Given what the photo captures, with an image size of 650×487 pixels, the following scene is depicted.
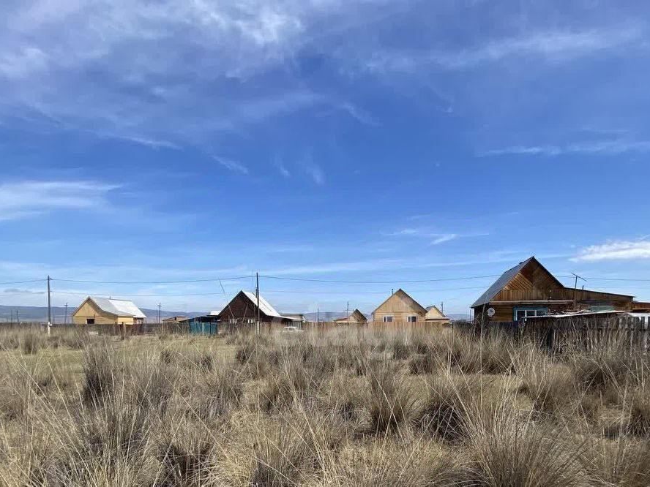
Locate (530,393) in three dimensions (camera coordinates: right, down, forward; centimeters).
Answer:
(235, 172, 541)

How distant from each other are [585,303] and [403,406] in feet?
127

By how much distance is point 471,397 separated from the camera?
4.69m

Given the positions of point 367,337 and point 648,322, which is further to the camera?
point 367,337

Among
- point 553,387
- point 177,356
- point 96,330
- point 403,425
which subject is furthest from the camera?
point 96,330

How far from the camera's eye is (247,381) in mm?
7576

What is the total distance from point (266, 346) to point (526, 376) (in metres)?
7.14

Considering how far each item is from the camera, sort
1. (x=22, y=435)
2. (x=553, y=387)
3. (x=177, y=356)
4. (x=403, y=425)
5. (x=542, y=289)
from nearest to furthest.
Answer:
1. (x=22, y=435)
2. (x=403, y=425)
3. (x=553, y=387)
4. (x=177, y=356)
5. (x=542, y=289)

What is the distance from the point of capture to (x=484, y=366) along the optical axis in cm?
827

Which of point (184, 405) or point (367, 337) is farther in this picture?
point (367, 337)

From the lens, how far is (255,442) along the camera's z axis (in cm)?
385

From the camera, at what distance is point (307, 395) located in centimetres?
541

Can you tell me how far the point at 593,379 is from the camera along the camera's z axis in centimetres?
619

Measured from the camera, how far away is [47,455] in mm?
3547

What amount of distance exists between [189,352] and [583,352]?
23.4ft

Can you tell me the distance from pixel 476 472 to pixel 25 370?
5.72m

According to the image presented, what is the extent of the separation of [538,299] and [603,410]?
3717 centimetres

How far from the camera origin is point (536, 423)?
388 cm

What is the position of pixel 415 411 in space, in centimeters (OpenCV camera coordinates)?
(95, 177, 501)

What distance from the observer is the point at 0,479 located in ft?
9.54

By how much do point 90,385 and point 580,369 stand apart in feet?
21.8

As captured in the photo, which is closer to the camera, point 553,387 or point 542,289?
point 553,387

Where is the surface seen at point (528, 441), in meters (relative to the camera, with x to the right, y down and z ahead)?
(1.27, 1.24, 2.96)
